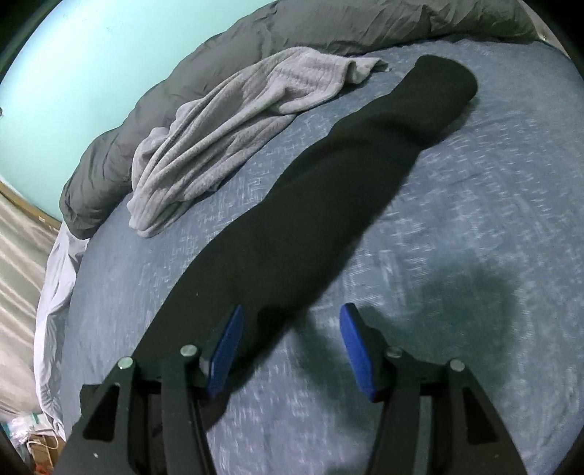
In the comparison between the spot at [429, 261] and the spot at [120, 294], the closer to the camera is the spot at [429, 261].
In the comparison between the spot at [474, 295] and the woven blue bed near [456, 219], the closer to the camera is the spot at [474, 295].
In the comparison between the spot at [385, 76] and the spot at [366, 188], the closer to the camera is the spot at [366, 188].
